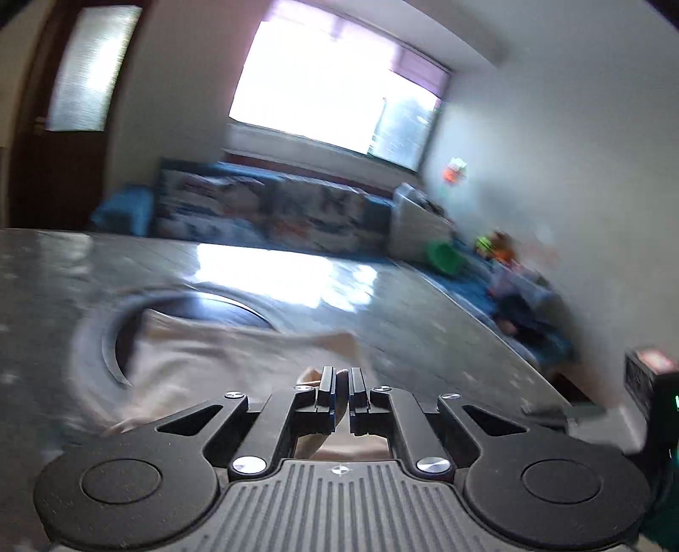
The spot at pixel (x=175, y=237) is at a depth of 141 cm.
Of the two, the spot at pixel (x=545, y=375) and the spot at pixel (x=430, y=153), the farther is the spot at pixel (x=430, y=153).
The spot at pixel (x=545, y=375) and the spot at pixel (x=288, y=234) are 174 cm apart.
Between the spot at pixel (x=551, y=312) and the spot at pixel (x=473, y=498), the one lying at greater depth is the spot at pixel (x=551, y=312).
